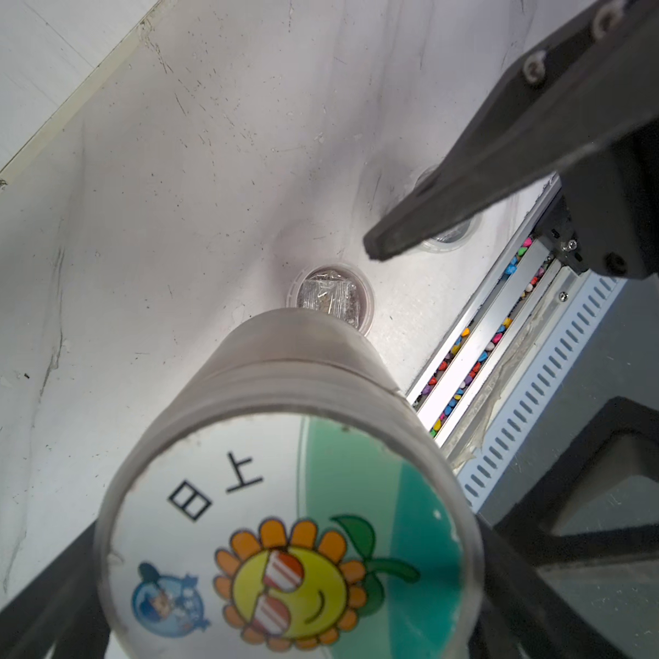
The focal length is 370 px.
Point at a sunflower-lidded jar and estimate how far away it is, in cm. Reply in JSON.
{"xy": [289, 529], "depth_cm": 7.3}
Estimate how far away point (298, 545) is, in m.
0.074
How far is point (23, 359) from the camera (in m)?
0.309
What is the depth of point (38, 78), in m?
0.252
